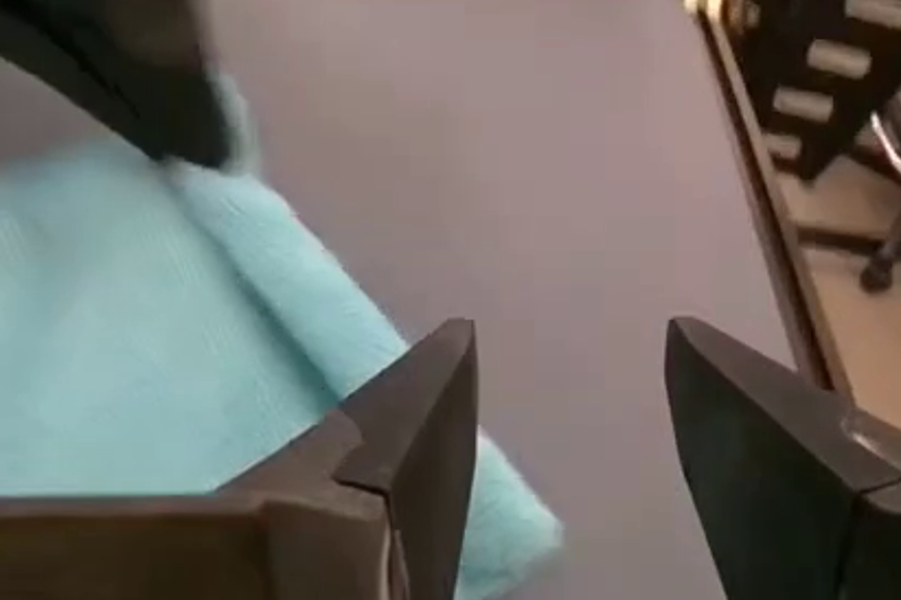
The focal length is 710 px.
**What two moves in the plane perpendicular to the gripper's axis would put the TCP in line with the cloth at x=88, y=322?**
Left by 113 mm, down by 25 mm.

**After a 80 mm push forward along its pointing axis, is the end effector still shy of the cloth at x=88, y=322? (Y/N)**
N.

